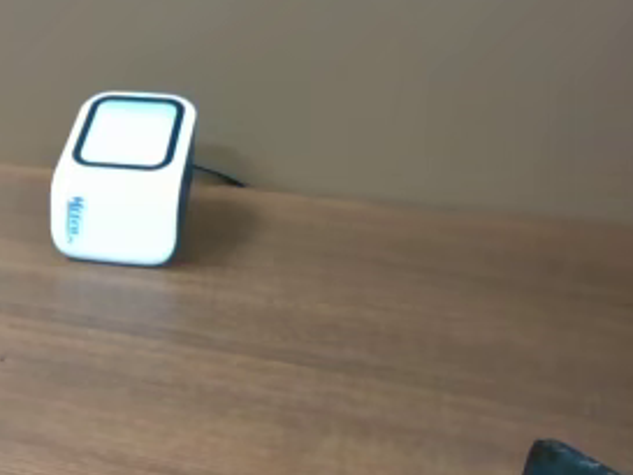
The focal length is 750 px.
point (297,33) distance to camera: 23.0 inches
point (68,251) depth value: 19.9 inches
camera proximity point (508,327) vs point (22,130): point (508,327)
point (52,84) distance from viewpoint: 24.2 inches
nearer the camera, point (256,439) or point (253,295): point (256,439)
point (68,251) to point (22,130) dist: 7.5 inches
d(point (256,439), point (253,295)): 5.3 inches
